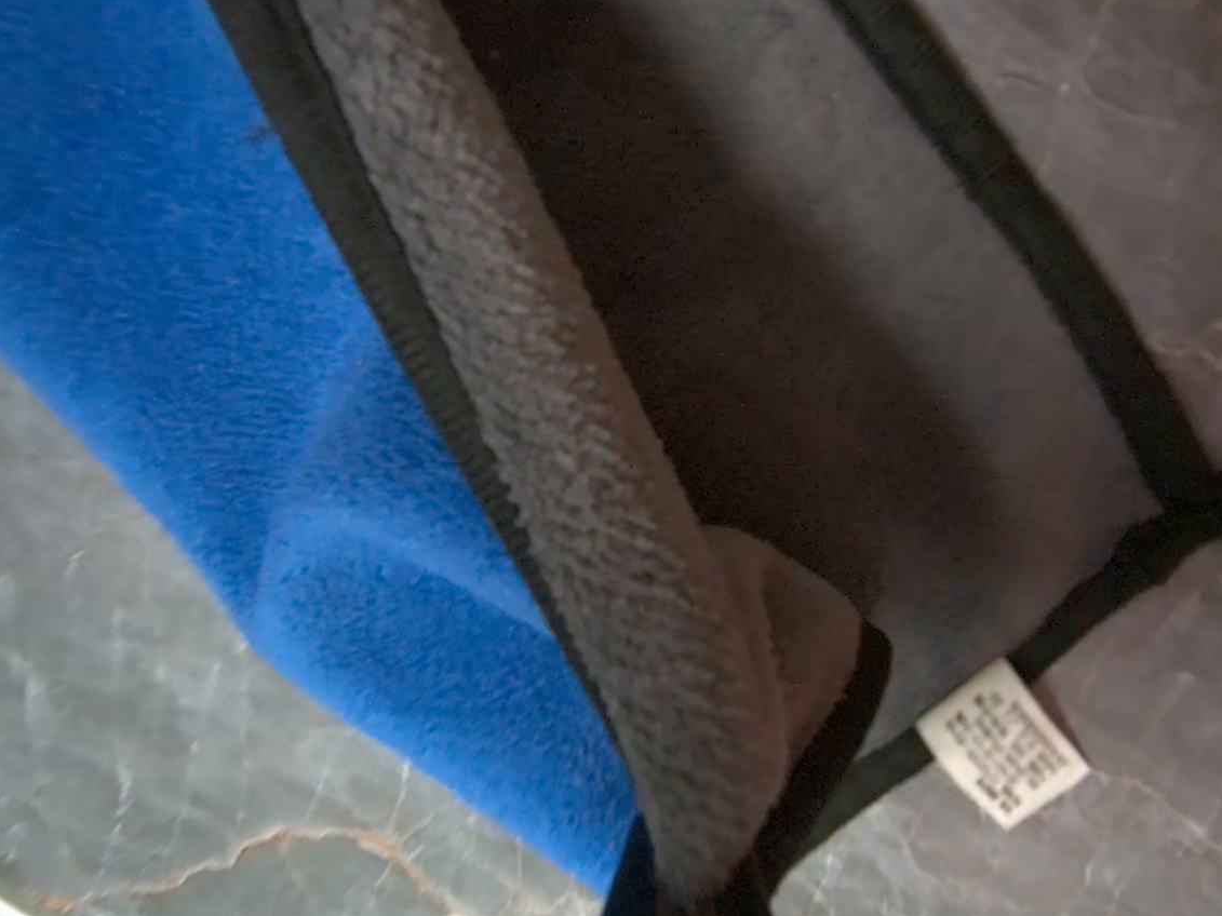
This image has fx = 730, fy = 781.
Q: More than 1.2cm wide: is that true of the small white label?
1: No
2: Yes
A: 2: Yes
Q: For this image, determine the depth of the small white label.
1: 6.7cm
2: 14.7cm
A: 2: 14.7cm
